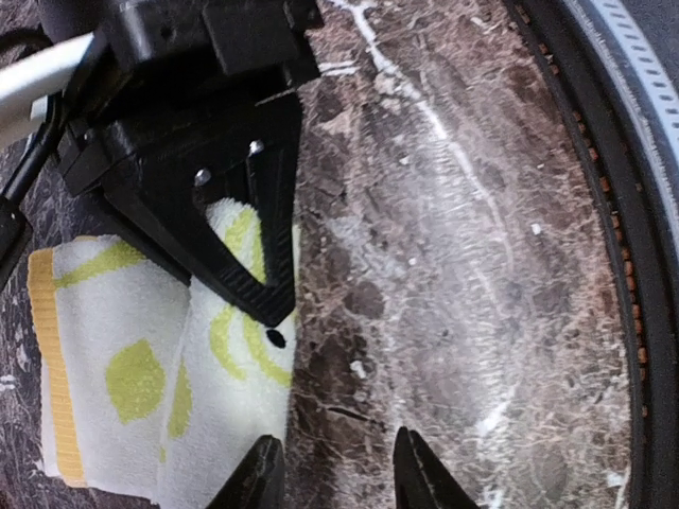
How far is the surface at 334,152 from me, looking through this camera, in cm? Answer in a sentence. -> The depth of the surface at 334,152 is 16.6 centimetres.
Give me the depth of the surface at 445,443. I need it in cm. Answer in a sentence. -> The distance between the lens and the surface at 445,443 is 13.9 centimetres.
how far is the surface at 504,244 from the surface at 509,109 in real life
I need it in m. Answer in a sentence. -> The real-world distance between the surface at 509,109 and the surface at 504,244 is approximately 0.075 metres.
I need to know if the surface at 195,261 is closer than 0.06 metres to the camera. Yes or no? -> No.
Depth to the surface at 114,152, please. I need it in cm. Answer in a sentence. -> The distance from the camera to the surface at 114,152 is 7.1 centimetres.
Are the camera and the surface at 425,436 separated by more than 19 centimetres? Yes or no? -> No.
